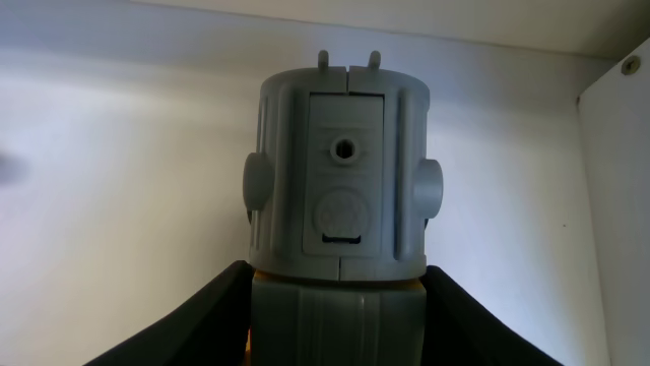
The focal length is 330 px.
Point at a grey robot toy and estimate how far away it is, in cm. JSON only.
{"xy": [340, 174], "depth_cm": 7.5}
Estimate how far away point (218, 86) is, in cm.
17.9
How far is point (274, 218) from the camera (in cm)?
7.6
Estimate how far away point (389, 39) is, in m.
0.189
